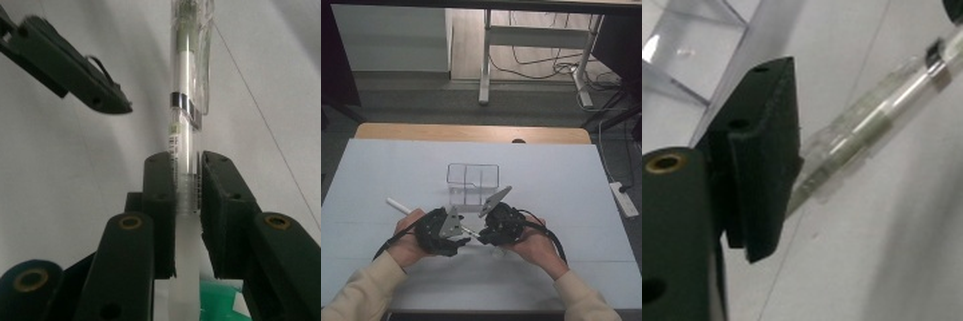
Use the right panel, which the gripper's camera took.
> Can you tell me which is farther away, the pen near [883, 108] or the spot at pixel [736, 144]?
The pen near [883, 108].
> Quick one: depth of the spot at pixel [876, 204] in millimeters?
155 millimetres.
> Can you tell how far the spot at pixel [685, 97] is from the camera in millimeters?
197 millimetres.
